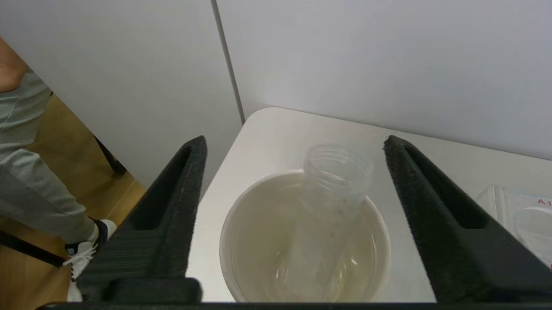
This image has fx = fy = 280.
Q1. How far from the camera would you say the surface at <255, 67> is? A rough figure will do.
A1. 30 cm

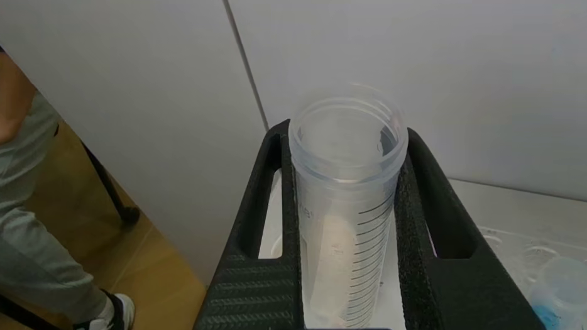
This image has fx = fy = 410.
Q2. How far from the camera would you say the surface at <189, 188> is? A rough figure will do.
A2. 76 cm

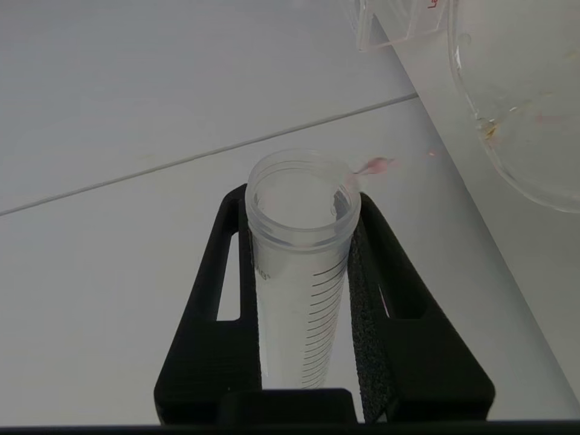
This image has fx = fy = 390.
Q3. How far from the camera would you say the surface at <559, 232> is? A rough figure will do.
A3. 27 cm

